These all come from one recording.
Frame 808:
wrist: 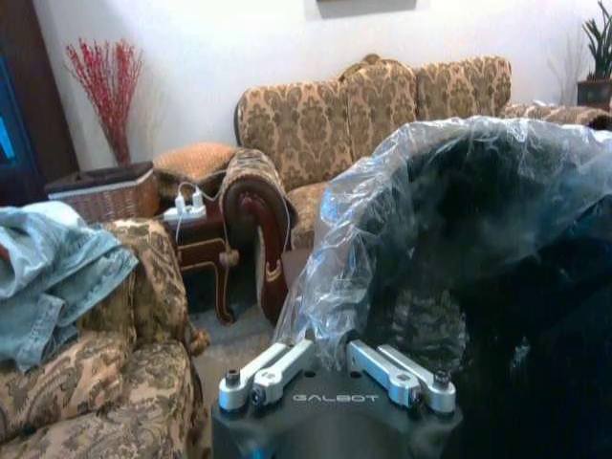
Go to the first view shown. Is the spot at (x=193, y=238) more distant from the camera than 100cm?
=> Yes.
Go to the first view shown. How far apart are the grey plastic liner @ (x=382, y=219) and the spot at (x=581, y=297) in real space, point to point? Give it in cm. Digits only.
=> 16
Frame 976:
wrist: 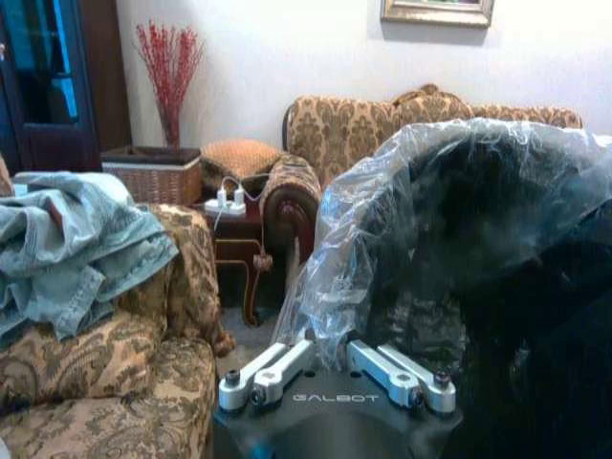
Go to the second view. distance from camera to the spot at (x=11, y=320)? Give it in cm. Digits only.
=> 73
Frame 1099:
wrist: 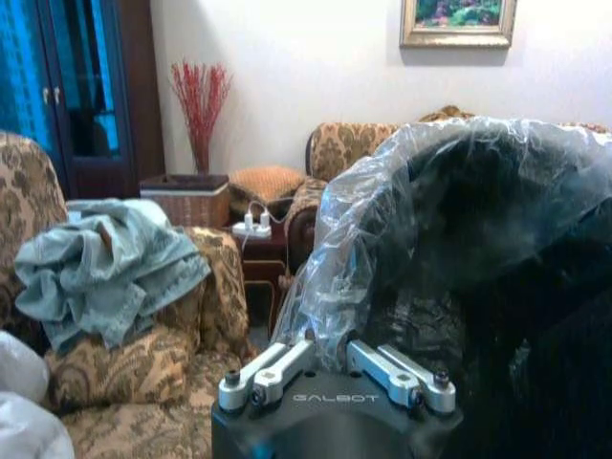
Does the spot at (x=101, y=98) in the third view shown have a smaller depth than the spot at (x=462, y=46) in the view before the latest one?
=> Yes.
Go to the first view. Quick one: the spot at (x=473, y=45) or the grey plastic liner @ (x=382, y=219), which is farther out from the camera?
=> spot at (x=473, y=45)
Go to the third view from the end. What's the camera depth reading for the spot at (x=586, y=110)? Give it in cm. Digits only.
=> 181
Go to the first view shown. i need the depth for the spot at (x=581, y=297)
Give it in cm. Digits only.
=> 21
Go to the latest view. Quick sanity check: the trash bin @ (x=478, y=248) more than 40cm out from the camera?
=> No.
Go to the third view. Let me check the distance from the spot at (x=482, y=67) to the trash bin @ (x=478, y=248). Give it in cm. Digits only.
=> 259
